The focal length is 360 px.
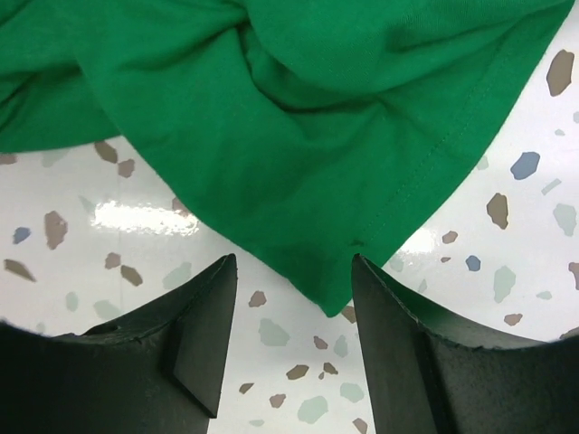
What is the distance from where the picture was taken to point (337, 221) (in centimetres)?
18.2

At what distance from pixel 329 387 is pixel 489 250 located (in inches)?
4.71

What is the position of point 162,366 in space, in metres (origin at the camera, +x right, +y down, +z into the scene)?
(-0.026, 0.028, 0.069)

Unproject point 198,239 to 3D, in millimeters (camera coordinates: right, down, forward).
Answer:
(-52, 9, 188)

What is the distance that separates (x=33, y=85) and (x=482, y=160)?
0.714 feet

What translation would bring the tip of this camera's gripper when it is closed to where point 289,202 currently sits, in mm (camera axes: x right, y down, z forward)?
(-2, -28, 30)

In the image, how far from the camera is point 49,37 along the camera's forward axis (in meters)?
0.153

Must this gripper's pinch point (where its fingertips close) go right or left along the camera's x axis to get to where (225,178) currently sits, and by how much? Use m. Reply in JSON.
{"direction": "left", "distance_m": 0.033}

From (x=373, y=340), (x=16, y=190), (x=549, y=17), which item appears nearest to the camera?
(x=373, y=340)

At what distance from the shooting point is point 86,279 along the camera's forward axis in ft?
0.633

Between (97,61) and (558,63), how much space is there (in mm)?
213

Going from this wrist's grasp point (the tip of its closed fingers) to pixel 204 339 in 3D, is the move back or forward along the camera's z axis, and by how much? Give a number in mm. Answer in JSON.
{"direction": "back", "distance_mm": 52}

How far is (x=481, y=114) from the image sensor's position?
171 mm

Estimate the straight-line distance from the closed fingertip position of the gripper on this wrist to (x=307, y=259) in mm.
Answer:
39

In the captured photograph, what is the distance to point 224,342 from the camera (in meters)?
0.123

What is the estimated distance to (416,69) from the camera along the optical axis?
0.505 feet

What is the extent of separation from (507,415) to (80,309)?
21.3 centimetres

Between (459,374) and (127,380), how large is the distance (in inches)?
2.02

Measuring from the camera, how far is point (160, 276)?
0.632 feet

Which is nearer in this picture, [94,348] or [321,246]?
[94,348]

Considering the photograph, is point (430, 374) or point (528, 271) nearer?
point (430, 374)

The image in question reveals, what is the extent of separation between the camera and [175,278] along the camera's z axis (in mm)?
193

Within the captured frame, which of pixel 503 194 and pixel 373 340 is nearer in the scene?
pixel 373 340

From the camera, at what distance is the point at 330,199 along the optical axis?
7.07 inches

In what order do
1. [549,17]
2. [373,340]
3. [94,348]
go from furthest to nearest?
1. [549,17]
2. [373,340]
3. [94,348]

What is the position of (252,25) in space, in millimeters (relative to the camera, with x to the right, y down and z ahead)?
(-18, -81, 145)

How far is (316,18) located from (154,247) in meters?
0.135
